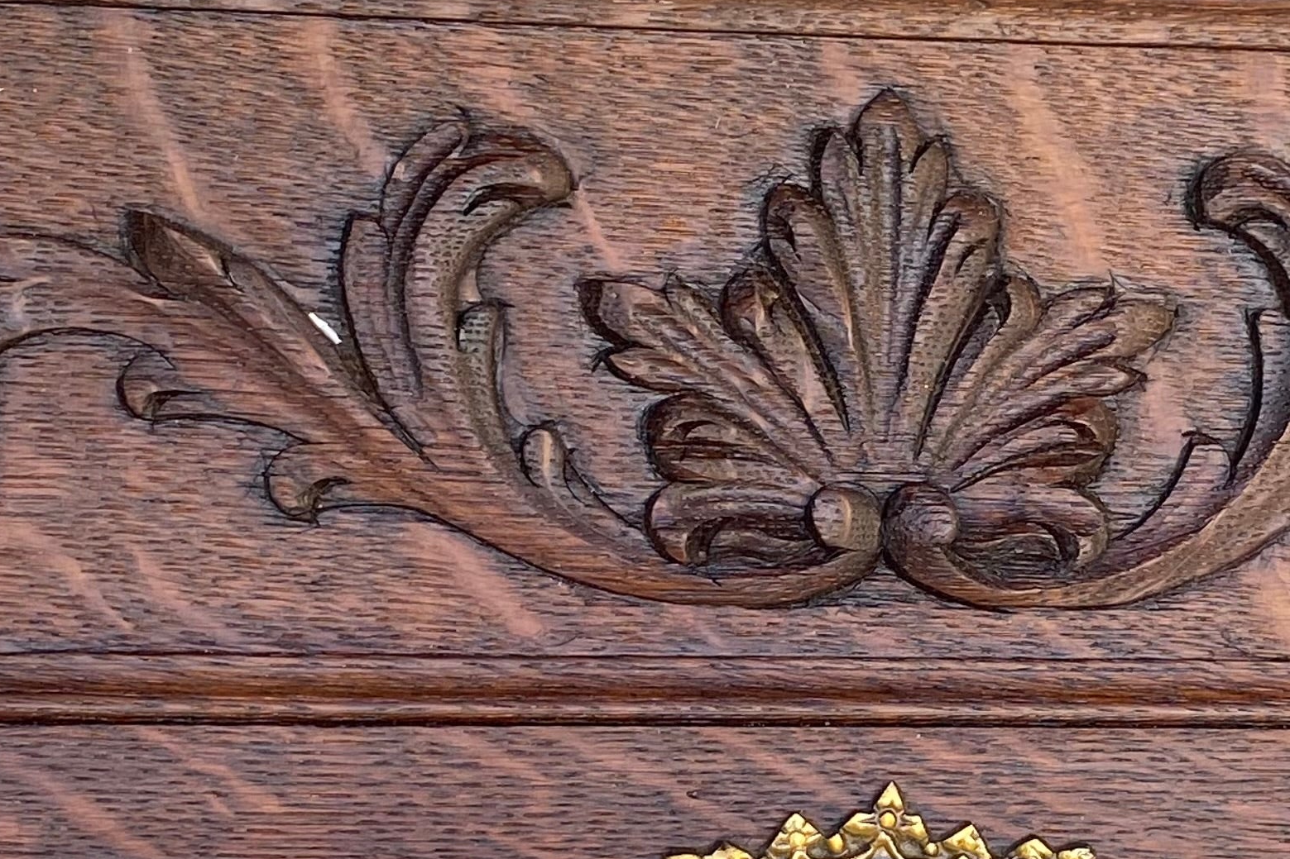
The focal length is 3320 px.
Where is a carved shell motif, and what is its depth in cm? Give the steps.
Pixel: (878, 376)
Opposite edges: (608, 361), (1138, 381)
Span in the image = √((1138 − 608)² + (381 − 361)²) = 530 px
Actual span ≈ 10.3 cm
Distance from the camera = focal length × actual span ÷ span in the image = 3320 × 10.3 ÷ 530 = 64.5 cm
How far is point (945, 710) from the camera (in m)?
0.658
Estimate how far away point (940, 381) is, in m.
0.649
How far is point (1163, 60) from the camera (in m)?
0.651
